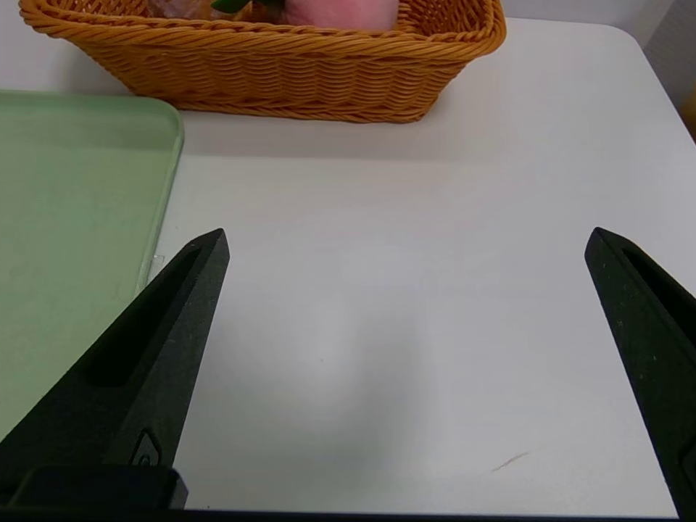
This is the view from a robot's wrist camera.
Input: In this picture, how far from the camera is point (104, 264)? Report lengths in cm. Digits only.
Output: 28.4
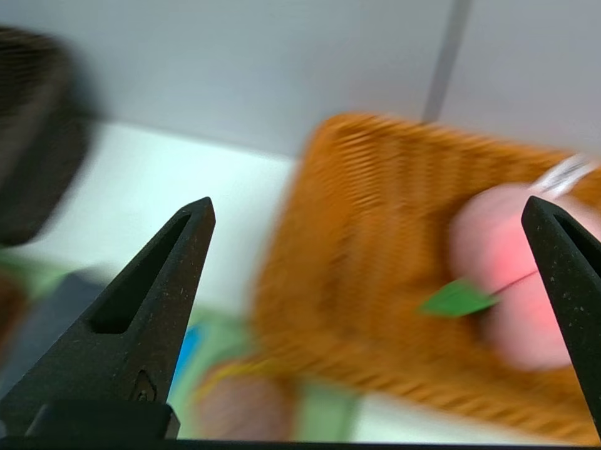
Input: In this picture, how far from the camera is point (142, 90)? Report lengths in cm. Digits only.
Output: 40.0
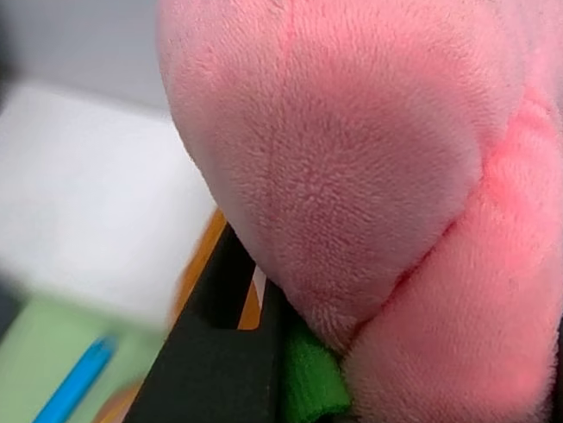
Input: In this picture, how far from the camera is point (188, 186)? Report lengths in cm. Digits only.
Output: 43.9
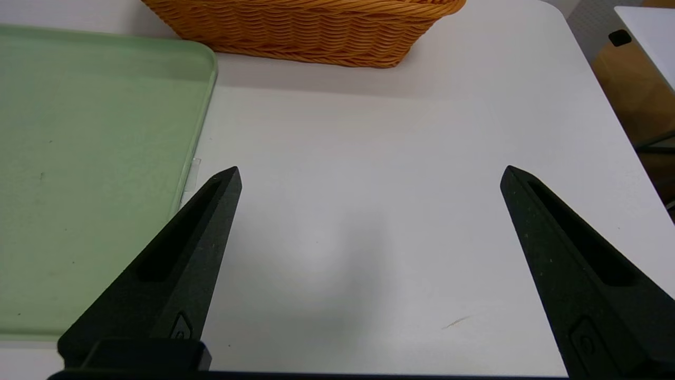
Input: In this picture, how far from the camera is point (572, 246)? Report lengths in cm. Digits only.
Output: 8.8
